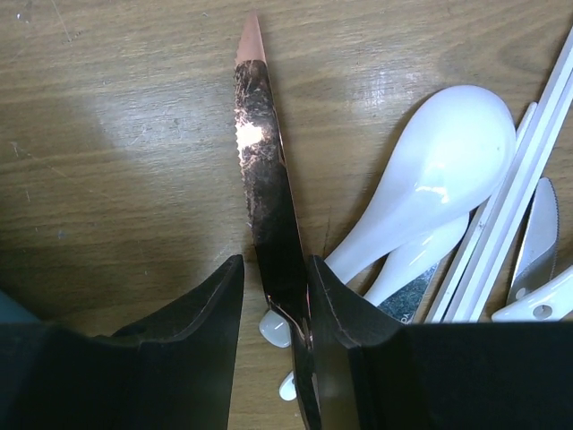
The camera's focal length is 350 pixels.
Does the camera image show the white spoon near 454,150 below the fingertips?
No.
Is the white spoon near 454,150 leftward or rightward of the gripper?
right
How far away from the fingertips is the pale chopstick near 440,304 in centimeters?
7.6
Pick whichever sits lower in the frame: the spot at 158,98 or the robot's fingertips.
The robot's fingertips.
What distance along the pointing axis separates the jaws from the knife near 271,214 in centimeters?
1.0
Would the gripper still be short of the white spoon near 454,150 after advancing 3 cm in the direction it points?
No.
